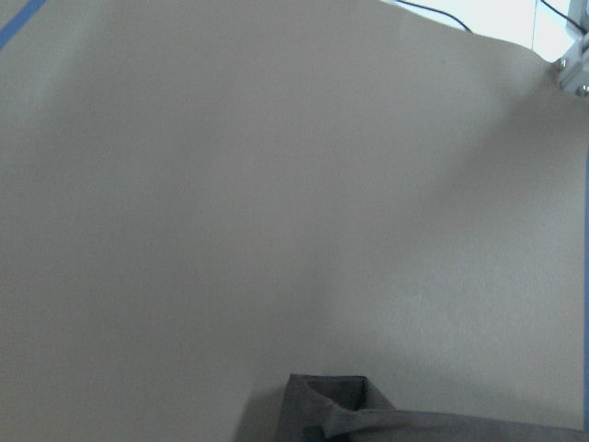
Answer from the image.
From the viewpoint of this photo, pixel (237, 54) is 29.6 centimeters away.
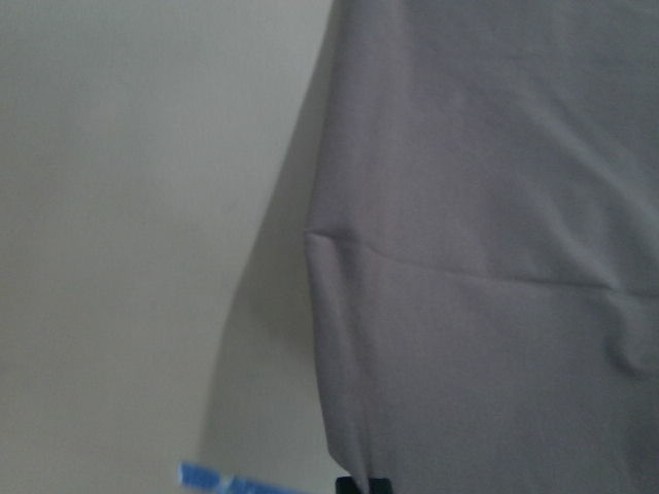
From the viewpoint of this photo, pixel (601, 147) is 25.9 centimeters away.
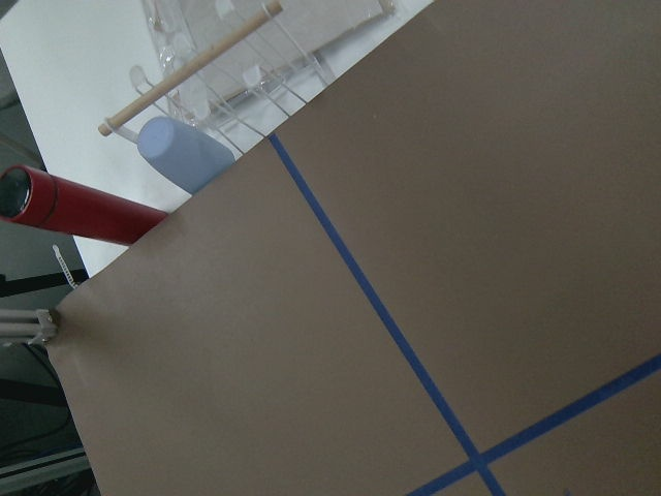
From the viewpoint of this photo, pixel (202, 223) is 56.4 centimeters away.
